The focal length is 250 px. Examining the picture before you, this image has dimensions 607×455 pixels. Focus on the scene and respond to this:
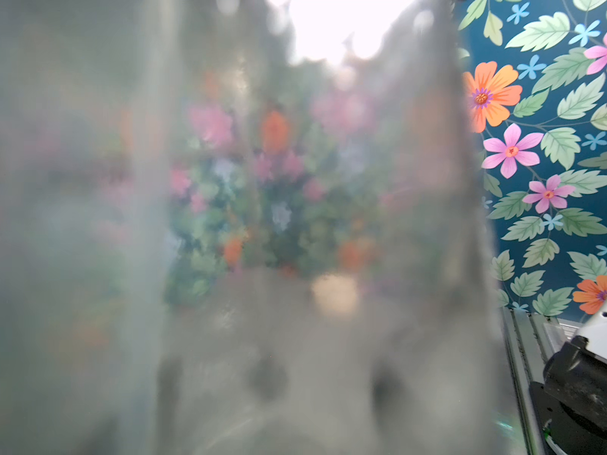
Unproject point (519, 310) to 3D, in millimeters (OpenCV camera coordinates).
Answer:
(489, 178, 630)

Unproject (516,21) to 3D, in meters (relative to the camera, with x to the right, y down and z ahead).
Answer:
(0.369, -0.338, 0.485)

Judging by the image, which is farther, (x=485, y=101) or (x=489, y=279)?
(x=489, y=279)

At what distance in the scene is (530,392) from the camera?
1.462 ft

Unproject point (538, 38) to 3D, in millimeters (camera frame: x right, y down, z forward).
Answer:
(400, -304, 480)

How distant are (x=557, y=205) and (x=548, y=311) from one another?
22.3 centimetres

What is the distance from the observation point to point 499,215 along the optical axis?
1.934 feet

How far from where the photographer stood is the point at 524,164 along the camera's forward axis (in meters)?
0.54

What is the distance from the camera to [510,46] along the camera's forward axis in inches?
19.66

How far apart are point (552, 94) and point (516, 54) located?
0.297 ft

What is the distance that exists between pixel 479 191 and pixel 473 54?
254mm

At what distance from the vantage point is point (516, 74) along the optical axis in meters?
0.51

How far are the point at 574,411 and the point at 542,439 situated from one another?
4.83 inches

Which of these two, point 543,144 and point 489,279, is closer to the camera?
point 543,144

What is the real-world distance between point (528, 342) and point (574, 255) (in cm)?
18.5

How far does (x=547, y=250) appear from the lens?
0.57 metres

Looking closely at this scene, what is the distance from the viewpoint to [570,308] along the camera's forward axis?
0.58 m

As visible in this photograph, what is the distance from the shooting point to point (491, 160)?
0.56 metres

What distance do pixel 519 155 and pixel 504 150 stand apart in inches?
1.03

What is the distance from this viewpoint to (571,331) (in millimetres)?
583
